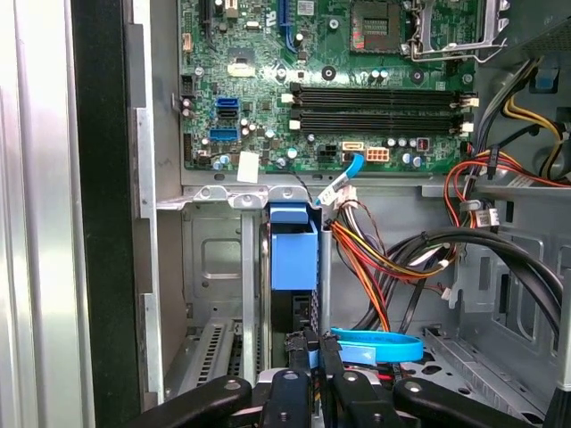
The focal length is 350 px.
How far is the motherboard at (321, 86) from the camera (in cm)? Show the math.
Real size ≈ 24.8 cm
Endpoints: (180, 86), (472, 86)
Size in the image = 472 - 180 = 292 px
Distance = focal length * real size / size in the image = 350 * 24.8 / 292 = 29.7 cm
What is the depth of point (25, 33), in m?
0.293
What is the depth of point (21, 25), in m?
0.292
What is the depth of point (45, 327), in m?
0.318
